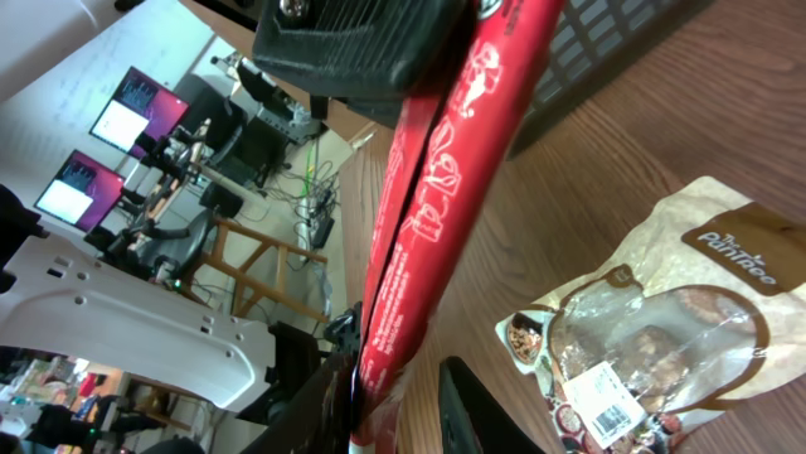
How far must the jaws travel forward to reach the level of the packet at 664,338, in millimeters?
Around 156 mm

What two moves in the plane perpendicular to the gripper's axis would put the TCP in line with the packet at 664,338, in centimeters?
18.5 cm right and 12.0 cm down

